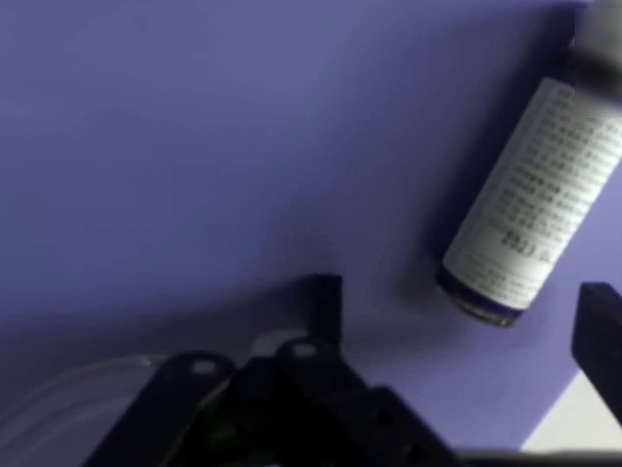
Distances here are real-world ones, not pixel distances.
Input: Compute the norm of the vector from pixel column 528, row 301 to pixel column 177, row 196.
Output: approx. 0.091 m
Input: Which is closer to the camera if you compare pixel column 177, row 196 and pixel column 158, row 388?
Output: pixel column 158, row 388
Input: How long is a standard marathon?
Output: A standard marathon is about 42.2 kilometres long.
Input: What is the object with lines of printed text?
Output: A small bottle with a label
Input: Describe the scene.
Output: A small labelled bottle lies on its side on a bluish-purple surface, towards the upper right. Dark gripper parts show along the bottom and at the right edge, and a curved, see-through edge is visible at the lower left. A pale area shows in the bottom right corner.
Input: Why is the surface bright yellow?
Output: The surface isn't yellow; it's mostly bluish purple.
Input: How much is the distance from the purple mat at pixel column 138, row 144 to the bottle at pixel column 538, row 187?
Output: approx. 0.093 m
Input: Which is further off, pixel column 243, row 8 or pixel column 528, row 301?
Output: pixel column 528, row 301
